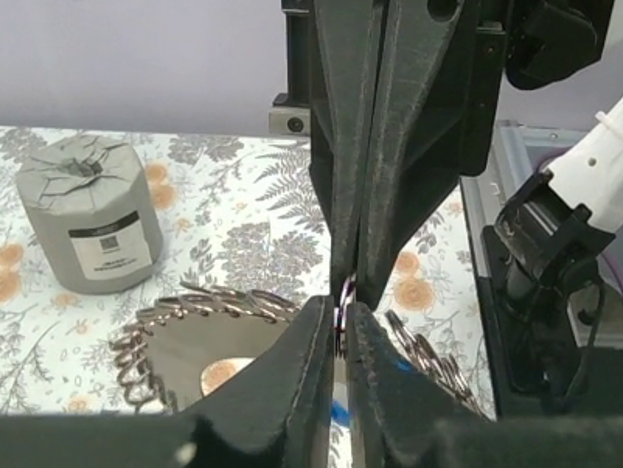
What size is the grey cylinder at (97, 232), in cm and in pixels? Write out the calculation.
Actual size ≈ 14.9 cm
Edges: (67, 139), (117, 291)
Size in the image = √((117 − 67)² + (291 − 139)²) = 160 px
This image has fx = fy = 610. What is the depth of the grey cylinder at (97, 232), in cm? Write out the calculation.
Depth = focal length × actual size ÷ size in the image = 610 × 14.9 ÷ 160 = 56.8 cm
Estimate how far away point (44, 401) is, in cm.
51.1
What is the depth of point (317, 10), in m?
0.161
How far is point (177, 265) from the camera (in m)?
0.618
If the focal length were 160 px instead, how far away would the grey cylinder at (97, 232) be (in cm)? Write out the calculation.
Depth = focal length × actual size ÷ size in the image = 160 × 14.9 ÷ 160 = 14.9 cm
